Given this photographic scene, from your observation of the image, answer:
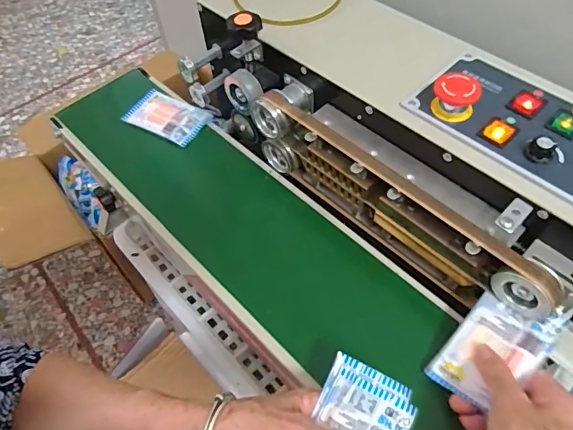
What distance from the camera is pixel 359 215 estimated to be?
491 millimetres

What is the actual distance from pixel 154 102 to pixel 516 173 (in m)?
0.443

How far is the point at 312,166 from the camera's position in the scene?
48.8 cm

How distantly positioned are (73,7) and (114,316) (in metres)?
1.193

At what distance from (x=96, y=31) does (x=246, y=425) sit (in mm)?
1505

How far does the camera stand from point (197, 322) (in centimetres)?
59.2

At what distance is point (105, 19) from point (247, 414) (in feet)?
5.047

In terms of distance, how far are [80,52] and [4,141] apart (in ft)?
1.274

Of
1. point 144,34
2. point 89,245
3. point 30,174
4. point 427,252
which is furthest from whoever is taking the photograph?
point 144,34

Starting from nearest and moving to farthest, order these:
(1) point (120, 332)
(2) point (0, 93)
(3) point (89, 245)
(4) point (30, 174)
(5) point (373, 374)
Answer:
1. (5) point (373, 374)
2. (4) point (30, 174)
3. (1) point (120, 332)
4. (3) point (89, 245)
5. (2) point (0, 93)

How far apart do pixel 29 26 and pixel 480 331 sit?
1.656 metres

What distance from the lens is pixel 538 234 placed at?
37.9cm

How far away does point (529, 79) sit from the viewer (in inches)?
17.20

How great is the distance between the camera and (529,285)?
35.5 centimetres

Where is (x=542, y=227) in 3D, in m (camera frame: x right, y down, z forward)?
(0.216, 0.011, 0.379)

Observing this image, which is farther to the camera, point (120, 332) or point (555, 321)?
point (120, 332)

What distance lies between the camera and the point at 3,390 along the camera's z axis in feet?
1.068

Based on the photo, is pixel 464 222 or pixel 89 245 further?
pixel 89 245

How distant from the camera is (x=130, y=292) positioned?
36.73 inches

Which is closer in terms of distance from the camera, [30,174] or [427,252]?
[427,252]

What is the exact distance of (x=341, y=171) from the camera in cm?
44.9

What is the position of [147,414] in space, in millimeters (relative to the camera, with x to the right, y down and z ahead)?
(-105, 151, 335)

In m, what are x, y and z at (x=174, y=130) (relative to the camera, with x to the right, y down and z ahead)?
(-0.143, -0.108, 0.565)
